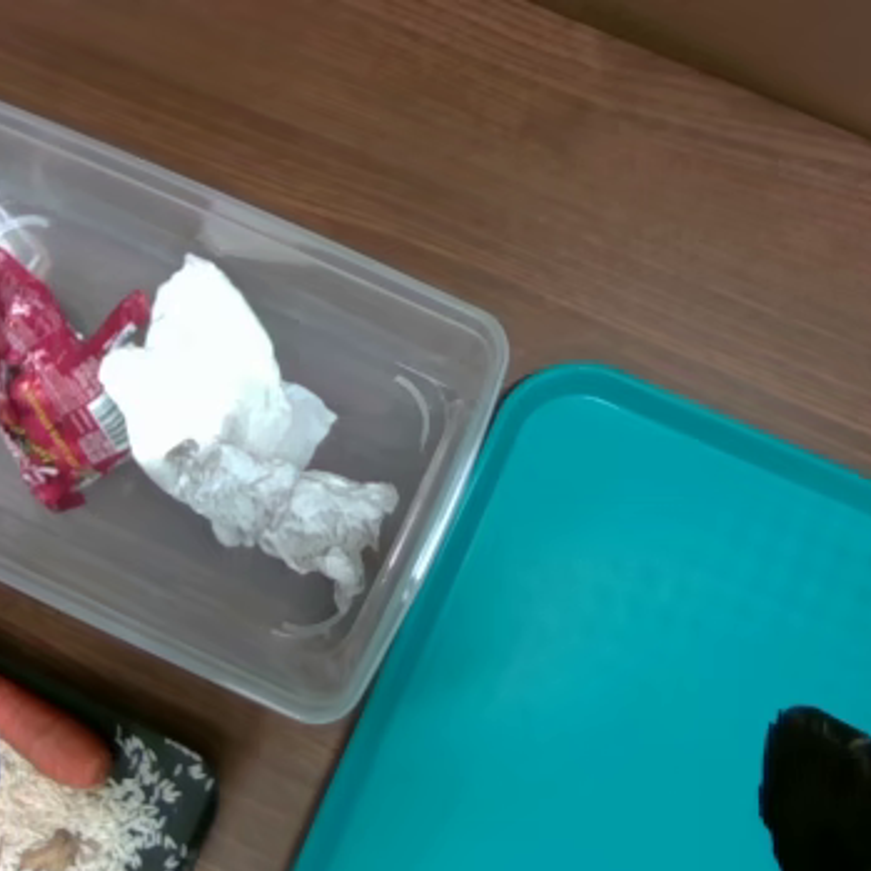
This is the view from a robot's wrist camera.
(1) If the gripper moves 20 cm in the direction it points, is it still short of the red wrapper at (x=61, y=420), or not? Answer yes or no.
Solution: Yes.
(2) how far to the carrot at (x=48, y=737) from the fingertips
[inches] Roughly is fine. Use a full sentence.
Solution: Measured at the fingertips, my distance to the carrot at (x=48, y=737) is 14 in.
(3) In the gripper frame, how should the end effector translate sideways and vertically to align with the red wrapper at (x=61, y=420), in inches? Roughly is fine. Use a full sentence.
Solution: The sideways and vertical offset from the gripper's axis to the red wrapper at (x=61, y=420) is 6 in left and 4 in down.
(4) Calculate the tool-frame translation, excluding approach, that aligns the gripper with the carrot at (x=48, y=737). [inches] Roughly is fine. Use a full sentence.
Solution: The sideways and vertical offset from the gripper's axis to the carrot at (x=48, y=737) is 6 in left and 9 in down.
